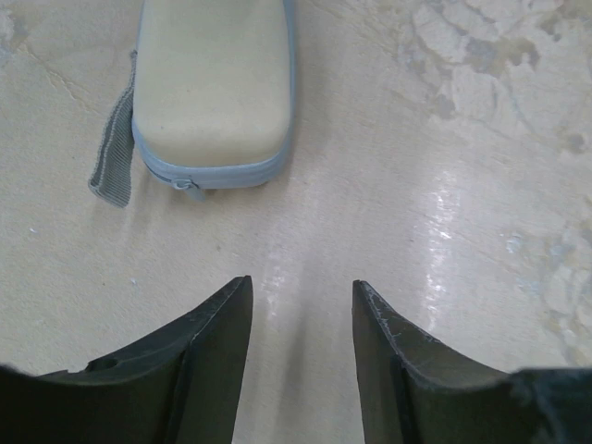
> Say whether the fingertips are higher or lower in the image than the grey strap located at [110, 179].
Lower
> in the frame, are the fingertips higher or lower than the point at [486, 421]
Higher
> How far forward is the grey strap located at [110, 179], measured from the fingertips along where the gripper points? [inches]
1.9 in
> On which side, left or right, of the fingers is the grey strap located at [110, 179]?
Left
